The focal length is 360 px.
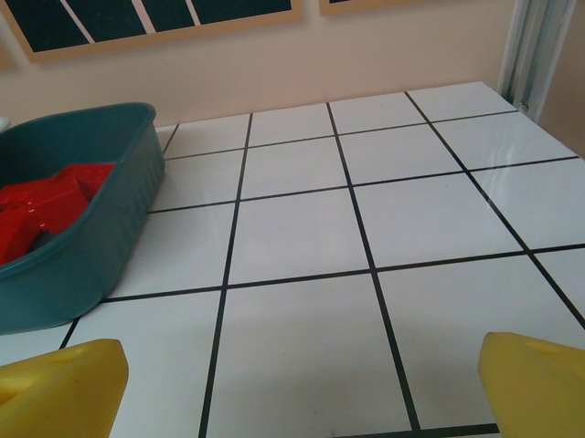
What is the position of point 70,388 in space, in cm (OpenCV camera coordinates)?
(-4.5, 3.4, 7.3)

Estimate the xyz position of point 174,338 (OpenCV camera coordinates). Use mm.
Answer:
(-71, 70, 217)

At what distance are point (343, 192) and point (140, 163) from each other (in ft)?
0.566

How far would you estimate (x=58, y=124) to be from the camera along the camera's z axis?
0.372 metres

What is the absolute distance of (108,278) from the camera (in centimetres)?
24.4

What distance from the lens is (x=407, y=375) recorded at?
0.593ft

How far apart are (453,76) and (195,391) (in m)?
0.458

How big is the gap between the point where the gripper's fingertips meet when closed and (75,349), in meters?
0.054

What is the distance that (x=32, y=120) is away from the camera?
36.6cm

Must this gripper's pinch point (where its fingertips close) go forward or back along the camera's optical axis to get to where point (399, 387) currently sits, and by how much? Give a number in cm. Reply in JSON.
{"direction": "forward", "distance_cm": 8.3}

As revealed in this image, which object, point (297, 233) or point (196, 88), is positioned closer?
point (297, 233)

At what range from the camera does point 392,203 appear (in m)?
0.289

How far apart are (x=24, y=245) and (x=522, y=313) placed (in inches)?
14.12

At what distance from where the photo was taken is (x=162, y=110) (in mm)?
469

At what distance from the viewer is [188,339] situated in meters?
0.215

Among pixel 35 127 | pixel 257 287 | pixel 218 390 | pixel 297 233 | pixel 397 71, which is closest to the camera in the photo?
pixel 218 390

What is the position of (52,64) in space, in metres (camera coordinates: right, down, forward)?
(-0.288, -0.191, 0.430)

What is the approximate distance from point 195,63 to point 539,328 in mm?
429

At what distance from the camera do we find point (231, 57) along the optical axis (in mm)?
432

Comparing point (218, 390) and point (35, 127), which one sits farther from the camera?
point (35, 127)

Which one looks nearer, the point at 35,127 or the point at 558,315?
the point at 558,315

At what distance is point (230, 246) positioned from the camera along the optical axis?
10.85 inches

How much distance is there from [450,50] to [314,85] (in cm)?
16.8

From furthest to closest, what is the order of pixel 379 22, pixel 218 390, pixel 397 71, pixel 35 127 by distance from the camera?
pixel 397 71 → pixel 379 22 → pixel 35 127 → pixel 218 390

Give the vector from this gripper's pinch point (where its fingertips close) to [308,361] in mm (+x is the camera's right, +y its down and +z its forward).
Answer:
(7, 40, 101)

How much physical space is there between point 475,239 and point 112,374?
23.4 centimetres

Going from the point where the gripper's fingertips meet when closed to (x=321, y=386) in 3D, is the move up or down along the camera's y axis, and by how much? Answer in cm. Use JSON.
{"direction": "down", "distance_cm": 4.9}
